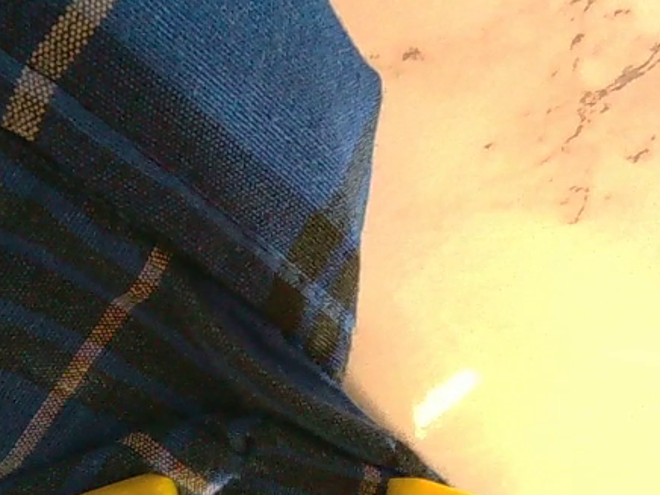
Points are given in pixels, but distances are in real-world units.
<question>What's the spatial distance between the point at <492, 24> and the point at <547, 412>? Use a full sentence.</question>
<answer>As the crow flies, the point at <492, 24> to the point at <547, 412> is 7 centimeters.</answer>
<question>Compared with the point at <84, 389>, is the point at <547, 412> closer to the camera?</question>
<answer>No</answer>
<question>What is the depth value of the point at <492, 24>? Use a full sentence.</question>
<answer>The point at <492, 24> is at a depth of 10 centimeters.</answer>
<question>Check: the point at <292, 470> nearer than 4.3 centimeters to camera?</question>
<answer>No</answer>
<question>Camera distance of the point at <256, 453>? Use a full sentence.</question>
<answer>The camera sees the point at <256, 453> at a depth of 9 centimeters.</answer>
